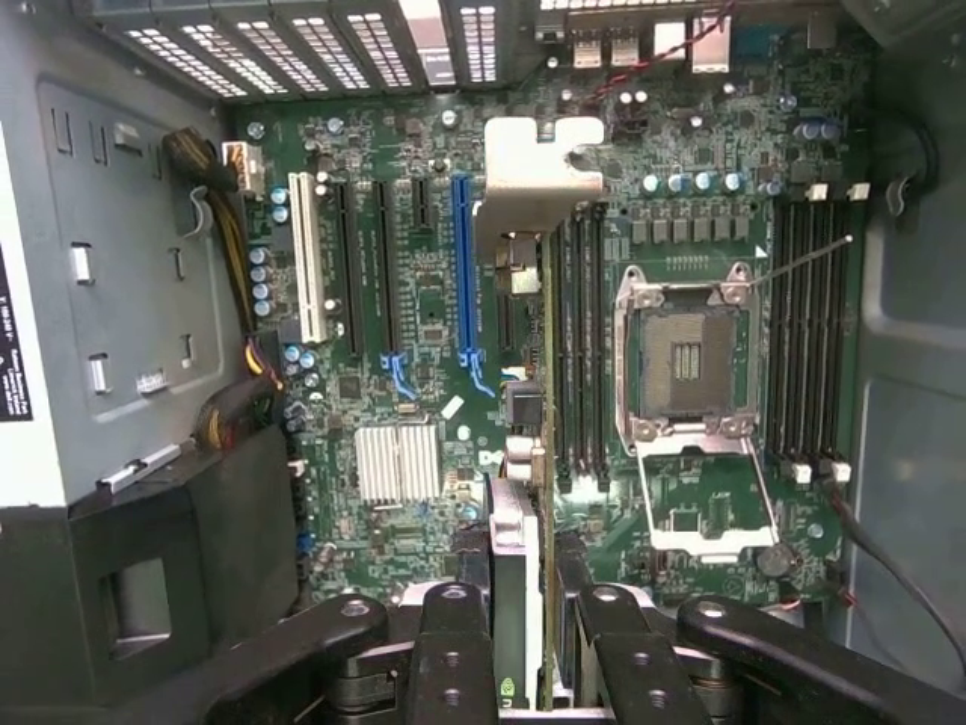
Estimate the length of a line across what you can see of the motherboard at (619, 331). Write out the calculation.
True size: about 30.5 cm
Edge pixels: (284, 366), (856, 307)
Size in the image = sqrt((856 - 284)^2 + (366 - 307)^2) = 575 px
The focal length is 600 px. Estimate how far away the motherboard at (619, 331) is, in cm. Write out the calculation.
Distance from the camera = focal length * true size / size in the image = 600 * 30.5 / 575 = 31.8 cm
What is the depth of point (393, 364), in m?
0.311
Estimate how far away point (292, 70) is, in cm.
26.0
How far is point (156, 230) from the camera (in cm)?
24.6
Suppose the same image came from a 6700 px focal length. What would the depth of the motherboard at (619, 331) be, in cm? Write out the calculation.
Distance from the camera = focal length * true size / size in the image = 6700 * 30.5 / 575 = 355.4 cm
